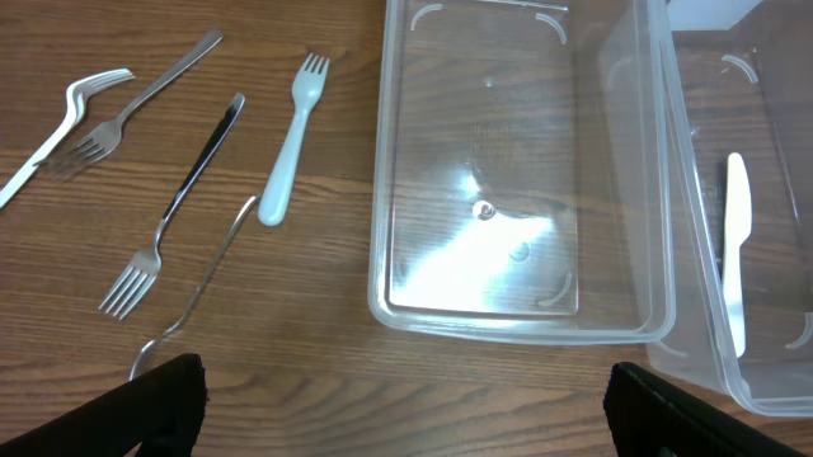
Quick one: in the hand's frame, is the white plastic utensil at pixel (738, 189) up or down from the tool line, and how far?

For the arm to point straight at the white plastic utensil at pixel (738, 189), its up/down shift in the gripper frame is 54 mm down.

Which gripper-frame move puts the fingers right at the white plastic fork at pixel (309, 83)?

I'd say 87 mm to the left, 29 mm up and 307 mm forward.

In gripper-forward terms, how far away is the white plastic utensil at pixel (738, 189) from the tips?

Roughly 268 mm ahead of the tips.

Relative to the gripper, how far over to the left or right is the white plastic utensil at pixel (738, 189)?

Just about 291 mm to the right.

